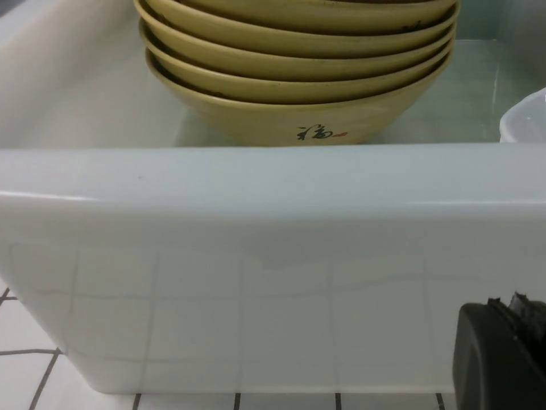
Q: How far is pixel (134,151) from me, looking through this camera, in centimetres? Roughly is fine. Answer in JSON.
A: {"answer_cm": 15}
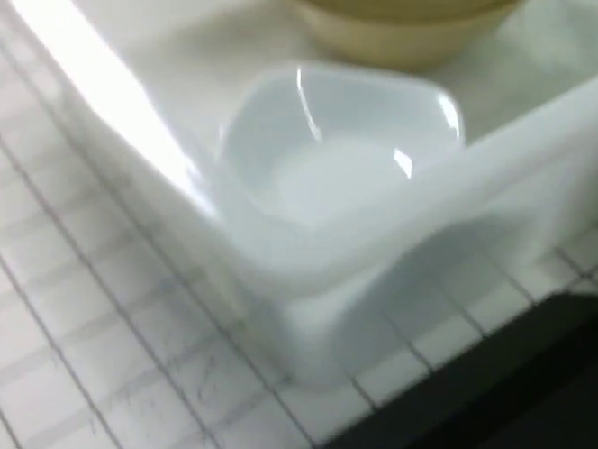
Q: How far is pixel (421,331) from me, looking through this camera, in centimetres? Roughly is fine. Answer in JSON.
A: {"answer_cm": 45}
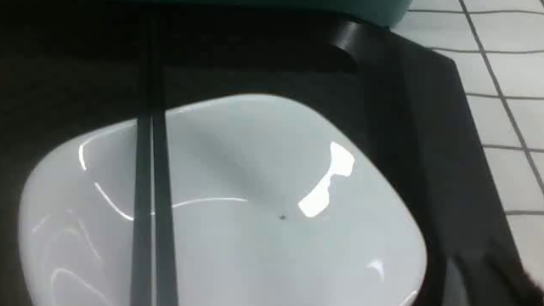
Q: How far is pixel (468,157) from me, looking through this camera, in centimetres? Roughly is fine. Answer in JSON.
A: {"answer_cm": 29}
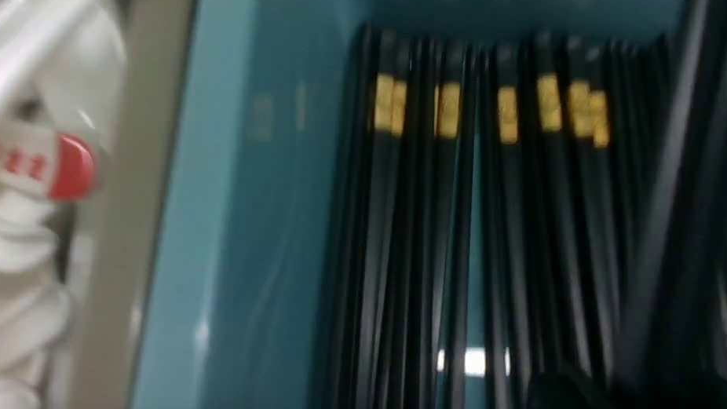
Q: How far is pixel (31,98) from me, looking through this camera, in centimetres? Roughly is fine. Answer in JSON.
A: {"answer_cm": 20}
